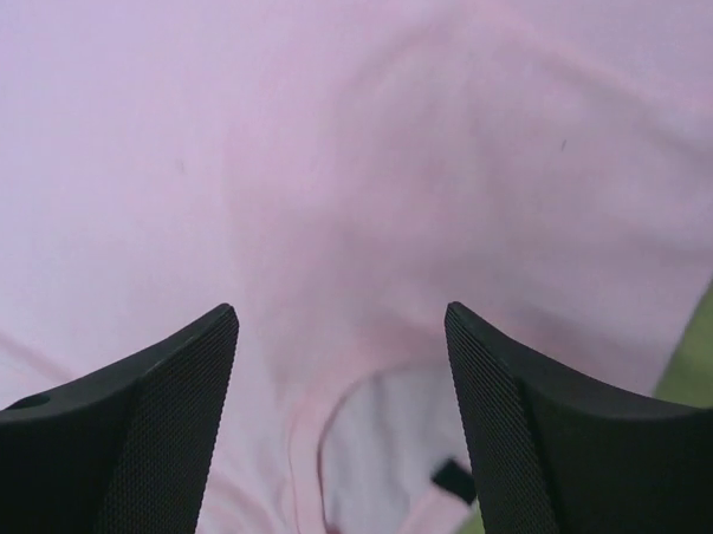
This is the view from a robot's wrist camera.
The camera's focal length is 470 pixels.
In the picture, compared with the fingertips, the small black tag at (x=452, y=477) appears lower.
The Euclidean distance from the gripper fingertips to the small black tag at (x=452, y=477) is 12.3 cm.
